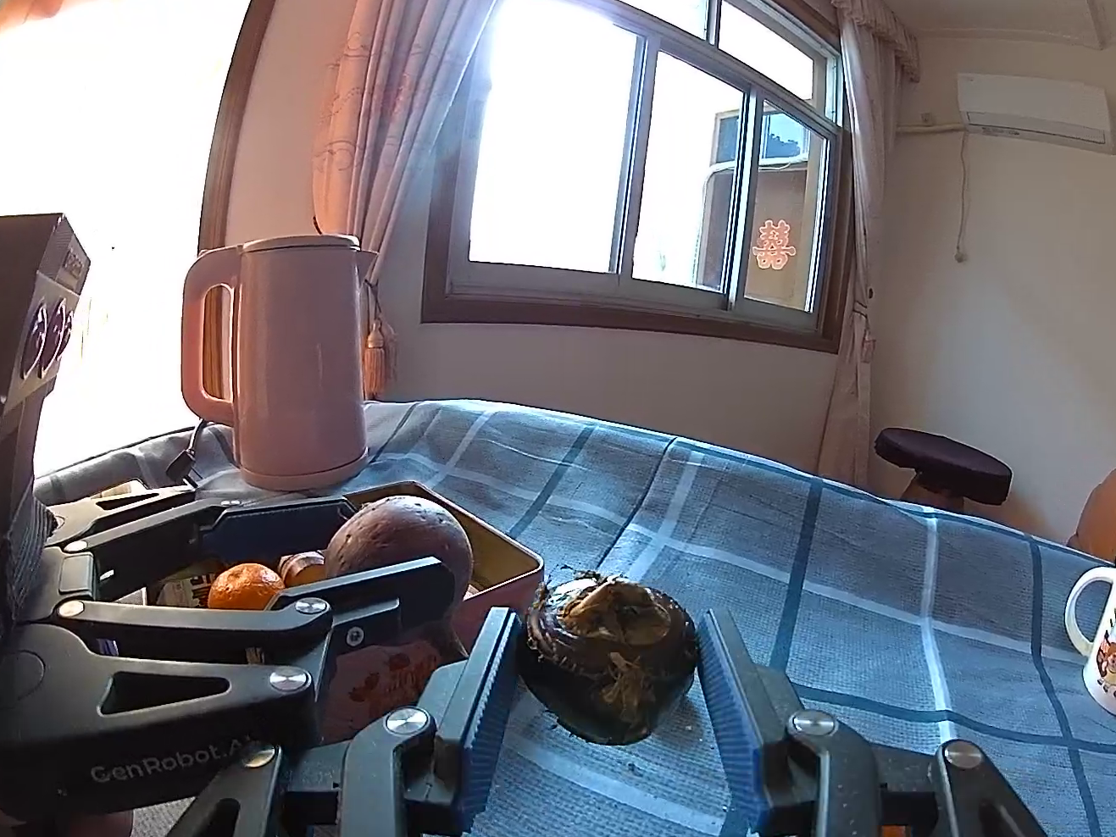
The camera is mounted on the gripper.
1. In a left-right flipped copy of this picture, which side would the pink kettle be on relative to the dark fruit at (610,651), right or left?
right
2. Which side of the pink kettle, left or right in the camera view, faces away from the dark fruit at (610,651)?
left
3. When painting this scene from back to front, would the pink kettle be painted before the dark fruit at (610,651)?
yes
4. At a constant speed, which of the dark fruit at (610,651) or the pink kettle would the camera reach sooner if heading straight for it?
the dark fruit
